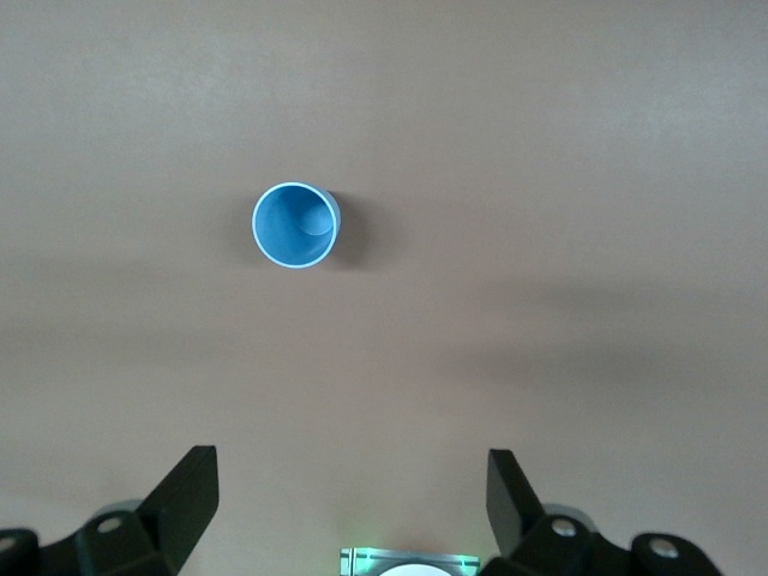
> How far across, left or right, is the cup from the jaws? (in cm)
left 8.8 cm
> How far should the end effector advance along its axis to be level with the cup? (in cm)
37.0 cm
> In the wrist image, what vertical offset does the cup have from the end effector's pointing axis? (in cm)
up 8.9 cm
